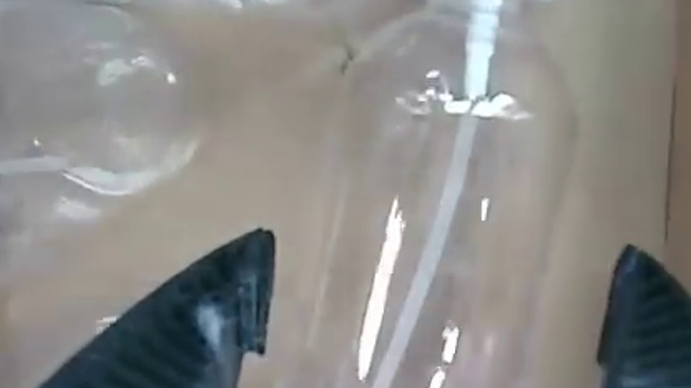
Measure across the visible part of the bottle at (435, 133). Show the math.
Physical span ≈ 4.6 cm
Opposite edges: (341, 113), (567, 163)
Span in the image = √((567 − 341)² + (163 − 113)²) = 231 px
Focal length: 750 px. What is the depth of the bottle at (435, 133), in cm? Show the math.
Distance = focal length × physical span / span in the image = 750 × 4.6 / 231 = 14.9 cm
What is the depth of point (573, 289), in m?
0.150
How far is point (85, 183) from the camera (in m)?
0.161
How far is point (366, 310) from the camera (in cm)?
15.5
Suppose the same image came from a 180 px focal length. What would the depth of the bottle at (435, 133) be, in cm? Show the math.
Distance = focal length × physical span / span in the image = 180 × 4.6 / 231 = 3.6 cm
